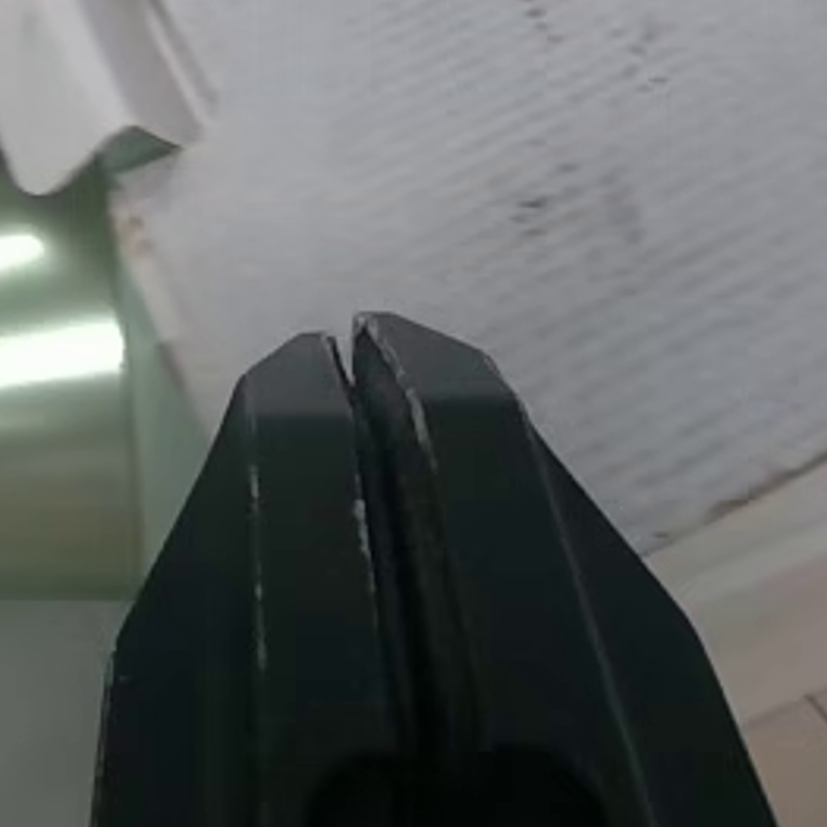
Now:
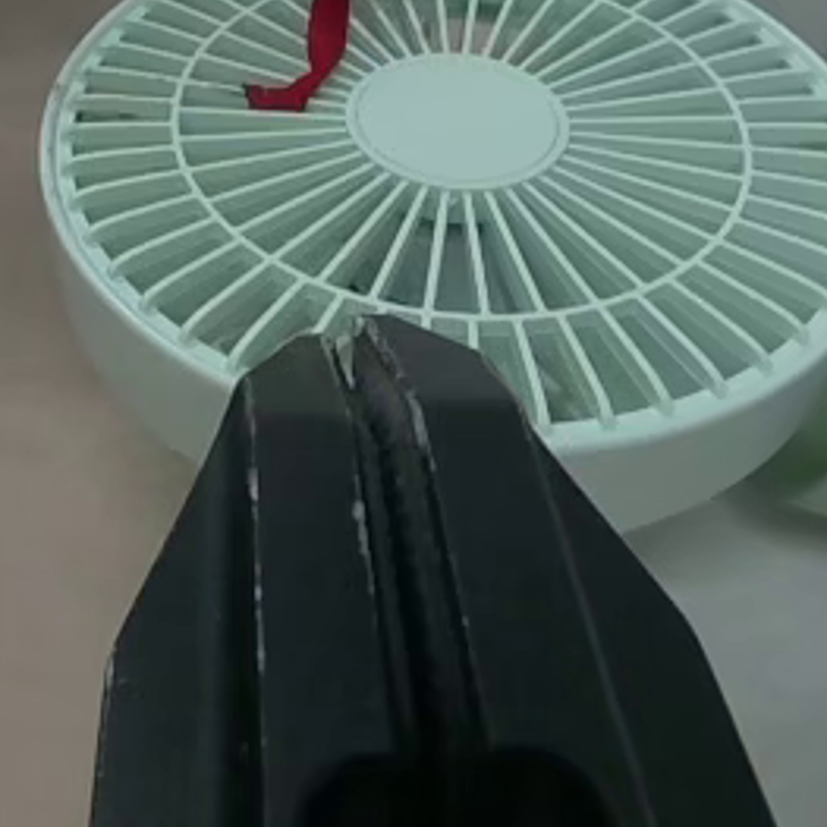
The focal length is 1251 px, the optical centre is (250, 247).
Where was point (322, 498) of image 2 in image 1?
on the gripper
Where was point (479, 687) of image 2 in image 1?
on the gripper
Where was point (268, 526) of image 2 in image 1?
on the gripper
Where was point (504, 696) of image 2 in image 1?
on the gripper
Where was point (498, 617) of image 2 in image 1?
on the gripper
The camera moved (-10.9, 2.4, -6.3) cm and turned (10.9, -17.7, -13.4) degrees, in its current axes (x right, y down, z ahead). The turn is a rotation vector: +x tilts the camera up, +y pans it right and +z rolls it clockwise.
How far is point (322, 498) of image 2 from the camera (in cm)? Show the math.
In image 1: it moves with the camera, so can't triangulate
Depth by eye ≈ 6.9 cm
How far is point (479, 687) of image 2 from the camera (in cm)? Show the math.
In image 1: it moves with the camera, so can't triangulate
Depth by eye ≈ 5.9 cm
